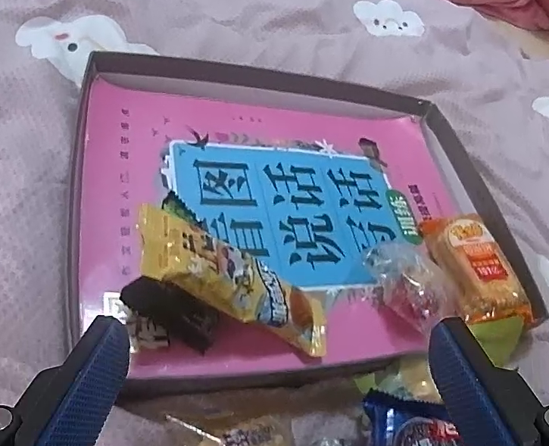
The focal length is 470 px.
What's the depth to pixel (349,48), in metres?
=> approximately 0.439 metres
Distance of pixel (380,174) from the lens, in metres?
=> approximately 0.360 metres
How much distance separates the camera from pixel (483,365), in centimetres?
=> approximately 9.1 centimetres
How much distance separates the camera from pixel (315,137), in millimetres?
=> approximately 358 millimetres
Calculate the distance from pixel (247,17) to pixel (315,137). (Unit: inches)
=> approximately 6.1 inches
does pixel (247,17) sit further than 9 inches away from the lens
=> yep
